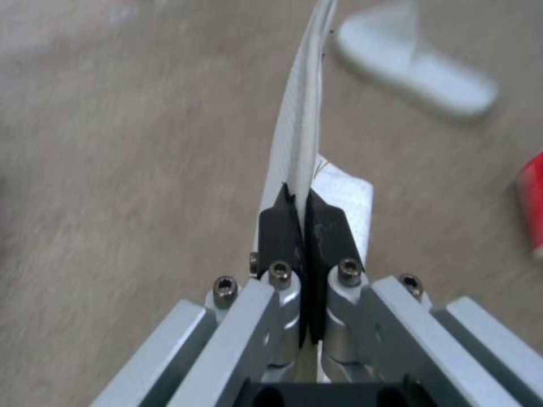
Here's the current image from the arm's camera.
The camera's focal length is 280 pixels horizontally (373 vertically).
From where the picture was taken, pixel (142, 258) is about 32cm away.
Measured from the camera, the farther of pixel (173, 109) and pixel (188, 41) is pixel (188, 41).
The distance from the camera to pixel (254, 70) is 50cm.
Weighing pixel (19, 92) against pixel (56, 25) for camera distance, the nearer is pixel (19, 92).
